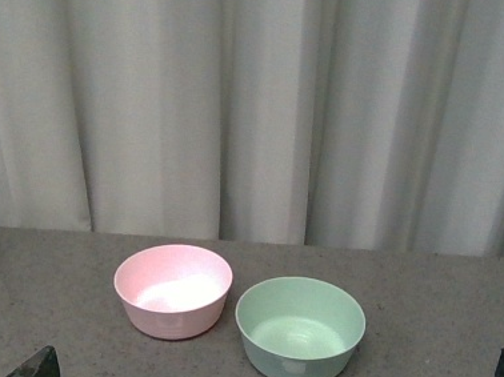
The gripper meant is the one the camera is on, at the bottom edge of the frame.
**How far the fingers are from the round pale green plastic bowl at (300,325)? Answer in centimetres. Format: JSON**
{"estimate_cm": 44}

